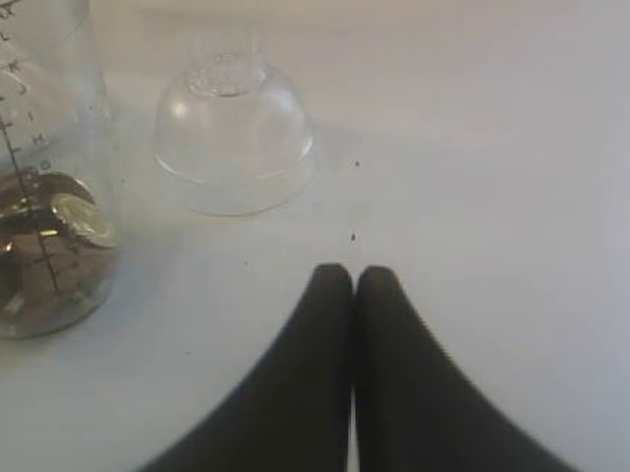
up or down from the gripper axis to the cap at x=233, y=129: Down.
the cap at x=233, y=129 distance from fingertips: 0.237 m.
